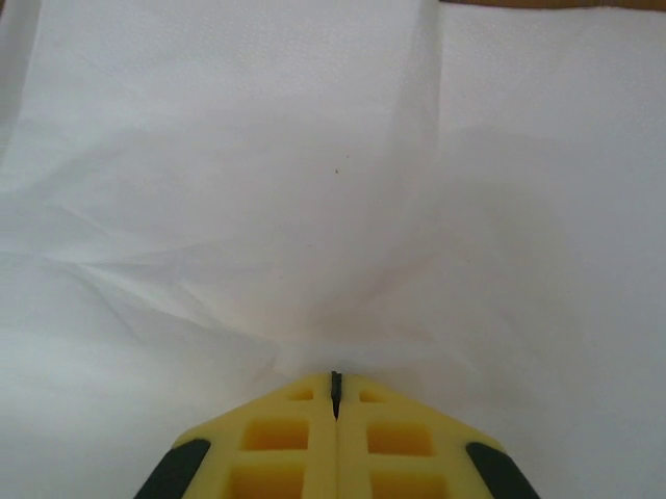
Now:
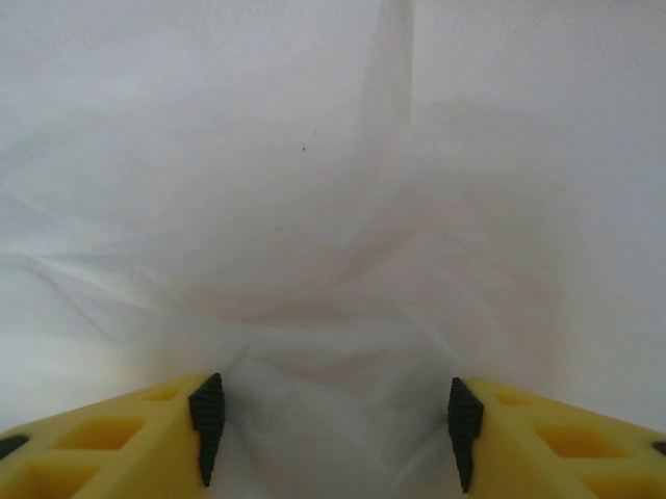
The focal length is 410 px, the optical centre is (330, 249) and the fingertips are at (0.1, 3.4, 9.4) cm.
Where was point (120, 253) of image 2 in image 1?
[159, 263]
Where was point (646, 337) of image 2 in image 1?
out of view
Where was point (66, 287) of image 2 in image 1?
[107, 294]
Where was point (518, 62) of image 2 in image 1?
[542, 93]
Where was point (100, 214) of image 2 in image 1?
[142, 226]
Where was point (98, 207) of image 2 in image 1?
[140, 220]
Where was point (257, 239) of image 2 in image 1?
[289, 255]
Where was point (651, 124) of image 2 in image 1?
out of view
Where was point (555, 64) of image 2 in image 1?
[578, 95]
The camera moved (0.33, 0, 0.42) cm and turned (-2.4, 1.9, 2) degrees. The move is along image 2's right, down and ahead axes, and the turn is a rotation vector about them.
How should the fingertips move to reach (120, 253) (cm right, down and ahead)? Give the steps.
In image 1: (159, 263)
Lens distortion: small
Without the rotation = (159, 263) rotated by (2.4, -1.9, -2) degrees = (143, 252)
Disparity in x = 143 − 120 = 23 px
Pixels from centre = 143 − 330 = -187 px
Depth = (focal length × move right − pixels from centre × move ahead) ÷ disparity = (410 × 0.33 − (-187) × 0.42) ÷ 23 = (135.3 − (-78.54)) ÷ 23 = 213.84 ÷ 23 = 9.3 cm
Right of the camera = (x − centre x) × depth ÷ focal length = (120 − 330) × 9.3 ÷ 410 = -4.8 cm
Down from the camera = (y − centre y) × depth ÷ focal length = (253 − 249) × 9.3 ÷ 410 = 0.1 cm
From the fingertips = (right, down, depth) − fingertips = (-4.8, 0.1, 9.3) − (0.1, 3.4, 9.4) = (-4.9, -3.3, -0.1) cm
Between the fingers? no
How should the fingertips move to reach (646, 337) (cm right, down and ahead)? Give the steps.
In image 1: out of view, so can't triangulate
Estimated depth ≈ 9.2 cm
Right of the camera = (x − centre x) × depth ÷ focal length = (646 − 330) × 9.2 ÷ 410 = 7.1 cm
Down from the camera = (y − centre y) × depth ÷ focal length = (337 − 249) × 9.2 ÷ 410 = 2.0 cm
From the fingertips = (right, down, depth) − fingertips = (7.1, 2.0, 9.2) − (0.1, 3.4, 9.4) = (7.0, -1.4, -0.2) cm
Between the fingers? no
